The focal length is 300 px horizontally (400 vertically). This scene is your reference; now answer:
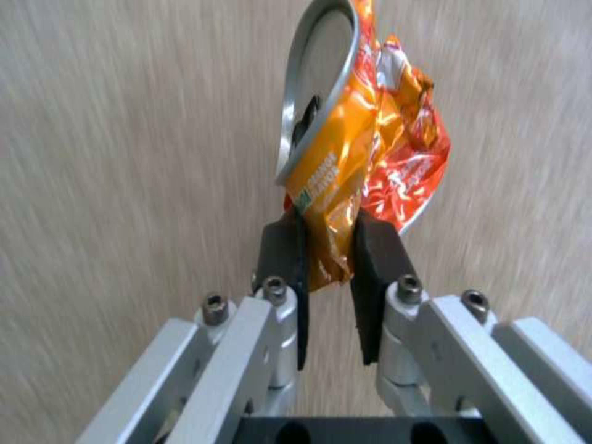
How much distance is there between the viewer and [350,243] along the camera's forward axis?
113 millimetres

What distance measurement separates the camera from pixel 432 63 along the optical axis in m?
0.198
